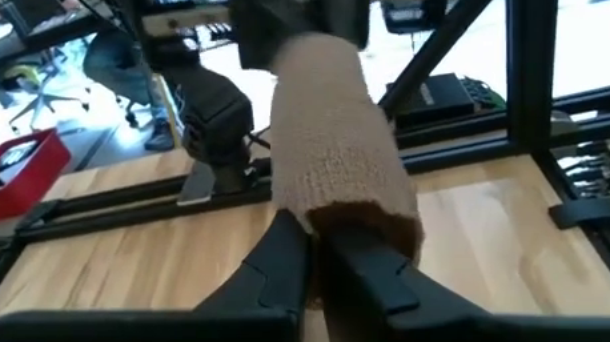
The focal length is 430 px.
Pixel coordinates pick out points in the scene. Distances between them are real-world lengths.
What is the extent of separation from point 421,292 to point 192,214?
1.818 feet

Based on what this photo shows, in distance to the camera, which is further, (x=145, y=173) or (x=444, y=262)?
(x=145, y=173)

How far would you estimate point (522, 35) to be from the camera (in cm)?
42.7

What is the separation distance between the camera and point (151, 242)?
0.567m

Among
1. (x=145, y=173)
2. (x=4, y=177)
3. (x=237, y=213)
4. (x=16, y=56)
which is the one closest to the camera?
(x=237, y=213)

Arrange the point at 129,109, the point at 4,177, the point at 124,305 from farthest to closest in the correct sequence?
the point at 129,109 > the point at 4,177 > the point at 124,305

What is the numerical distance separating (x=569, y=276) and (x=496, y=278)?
0.185 feet

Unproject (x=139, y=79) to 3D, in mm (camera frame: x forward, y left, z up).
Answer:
(2363, 948, 524)

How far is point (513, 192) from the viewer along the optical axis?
475 millimetres

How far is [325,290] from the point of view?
0.092 metres

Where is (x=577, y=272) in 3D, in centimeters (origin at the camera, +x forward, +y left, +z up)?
(38.9, -22.9, -8.5)

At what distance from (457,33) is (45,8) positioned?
1.964m

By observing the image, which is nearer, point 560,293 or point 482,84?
point 560,293

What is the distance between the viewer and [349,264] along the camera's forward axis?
0.247 ft

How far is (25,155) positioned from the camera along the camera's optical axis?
230.2 centimetres

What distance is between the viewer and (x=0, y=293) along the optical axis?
56.3 centimetres

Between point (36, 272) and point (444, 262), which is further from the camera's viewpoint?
point (36, 272)

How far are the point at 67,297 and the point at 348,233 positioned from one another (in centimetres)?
55.5

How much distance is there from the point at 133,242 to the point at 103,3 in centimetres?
31.3

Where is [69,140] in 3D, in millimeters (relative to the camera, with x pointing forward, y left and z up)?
(2740, 1579, 204)

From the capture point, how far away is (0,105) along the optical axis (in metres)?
3.059

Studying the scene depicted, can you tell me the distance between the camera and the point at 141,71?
2332mm

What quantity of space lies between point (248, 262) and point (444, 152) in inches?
19.31
